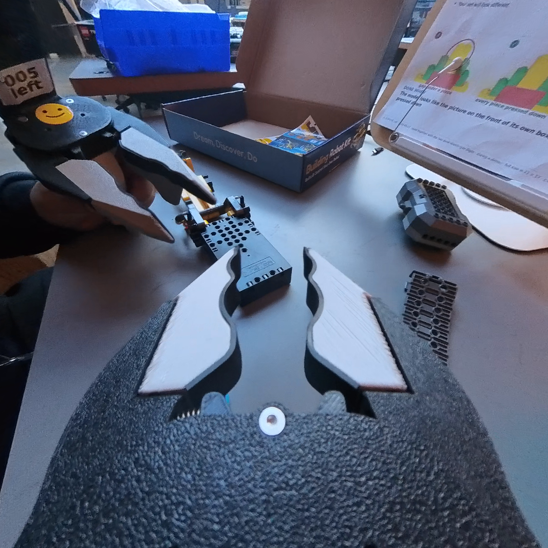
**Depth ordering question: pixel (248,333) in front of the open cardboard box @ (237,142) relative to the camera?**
yes

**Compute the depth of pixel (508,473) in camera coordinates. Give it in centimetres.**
around 14.0 centimetres

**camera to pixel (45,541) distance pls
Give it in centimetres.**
around 3.9 centimetres

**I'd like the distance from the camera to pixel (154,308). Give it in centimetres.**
around 21.5 centimetres

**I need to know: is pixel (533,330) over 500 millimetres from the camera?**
no

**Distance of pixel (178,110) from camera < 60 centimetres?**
yes

